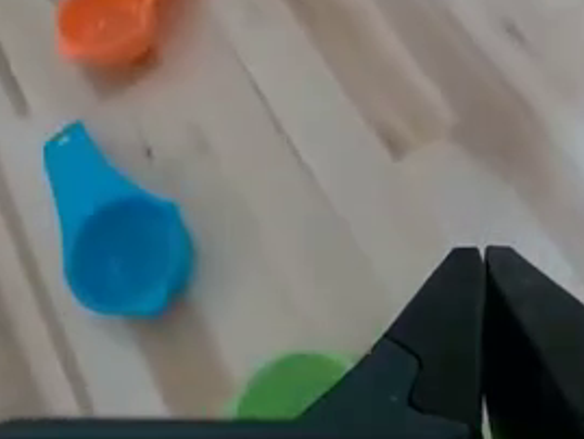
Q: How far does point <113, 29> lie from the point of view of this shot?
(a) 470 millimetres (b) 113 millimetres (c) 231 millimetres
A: a
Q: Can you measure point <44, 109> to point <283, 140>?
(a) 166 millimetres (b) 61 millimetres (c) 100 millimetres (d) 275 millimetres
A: a
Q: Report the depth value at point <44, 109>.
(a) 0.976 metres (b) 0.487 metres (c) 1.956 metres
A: b
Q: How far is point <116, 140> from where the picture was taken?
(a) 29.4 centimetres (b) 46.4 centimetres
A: b
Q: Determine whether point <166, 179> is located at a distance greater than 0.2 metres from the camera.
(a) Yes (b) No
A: a
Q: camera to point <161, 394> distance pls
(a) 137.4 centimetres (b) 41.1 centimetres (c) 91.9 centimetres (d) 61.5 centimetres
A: b
